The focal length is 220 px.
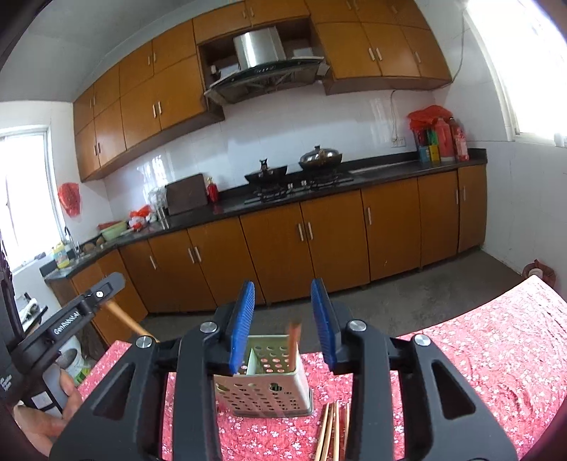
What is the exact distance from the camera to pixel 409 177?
3.945 ft

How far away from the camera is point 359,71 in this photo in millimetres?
1184

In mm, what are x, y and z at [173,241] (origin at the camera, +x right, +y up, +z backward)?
(-772, -79, -1407)

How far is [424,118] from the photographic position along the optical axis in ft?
4.59

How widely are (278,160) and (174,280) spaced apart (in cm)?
127.4

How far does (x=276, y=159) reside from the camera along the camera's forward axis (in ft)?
5.79

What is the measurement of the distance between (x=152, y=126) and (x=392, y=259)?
206.6 cm

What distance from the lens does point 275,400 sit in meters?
0.23

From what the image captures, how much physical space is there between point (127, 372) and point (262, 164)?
4.840 feet

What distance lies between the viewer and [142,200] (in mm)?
1941

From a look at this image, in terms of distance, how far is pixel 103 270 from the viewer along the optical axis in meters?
1.25

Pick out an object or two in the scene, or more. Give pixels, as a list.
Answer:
- chopstick [293,342]

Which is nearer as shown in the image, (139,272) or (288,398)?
(288,398)

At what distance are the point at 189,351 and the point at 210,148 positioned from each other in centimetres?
196.1

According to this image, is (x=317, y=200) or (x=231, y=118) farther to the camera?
(x=231, y=118)

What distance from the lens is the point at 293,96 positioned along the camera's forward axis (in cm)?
160.3

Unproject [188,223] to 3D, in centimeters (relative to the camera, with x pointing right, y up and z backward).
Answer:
(-63.4, 4.6, -137.1)

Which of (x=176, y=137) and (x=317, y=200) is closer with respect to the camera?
(x=317, y=200)
